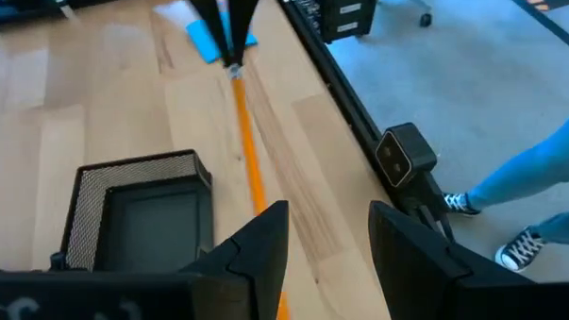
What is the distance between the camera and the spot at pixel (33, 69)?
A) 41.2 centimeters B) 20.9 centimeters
A
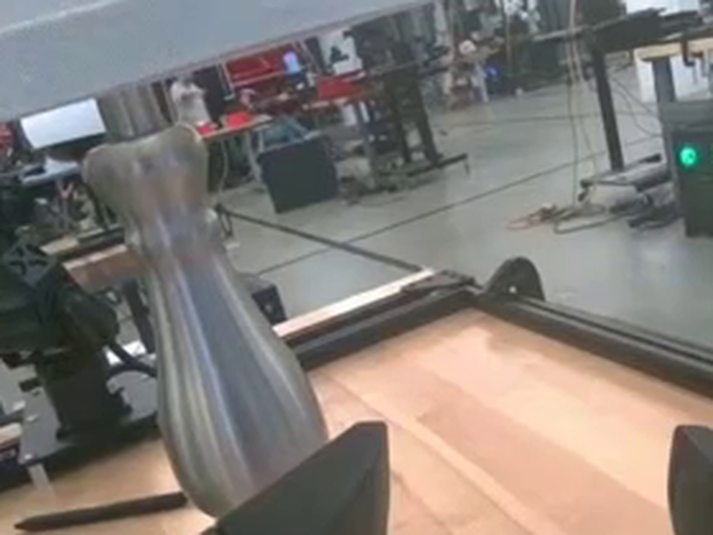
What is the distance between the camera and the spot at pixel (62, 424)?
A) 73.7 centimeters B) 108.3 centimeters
A
